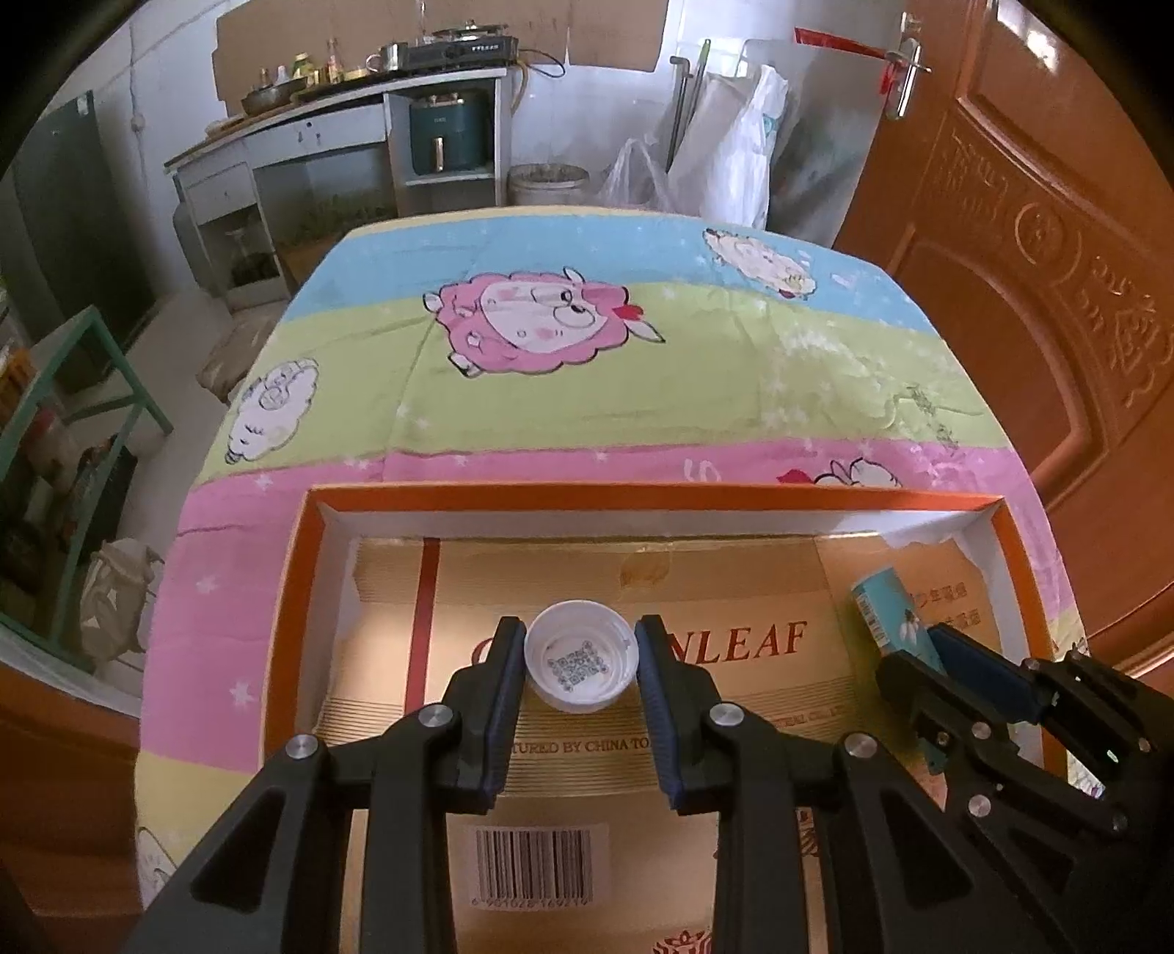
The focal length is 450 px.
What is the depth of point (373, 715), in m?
0.121
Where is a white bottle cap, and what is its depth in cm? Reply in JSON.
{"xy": [579, 665], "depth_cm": 11.3}
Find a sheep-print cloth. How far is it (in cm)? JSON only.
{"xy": [602, 381], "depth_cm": 20.7}
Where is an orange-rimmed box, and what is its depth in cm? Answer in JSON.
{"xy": [662, 492], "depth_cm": 13.9}
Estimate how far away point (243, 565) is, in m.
0.143
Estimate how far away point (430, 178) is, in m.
1.065
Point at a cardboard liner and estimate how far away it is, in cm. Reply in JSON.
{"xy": [755, 579], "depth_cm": 15.5}
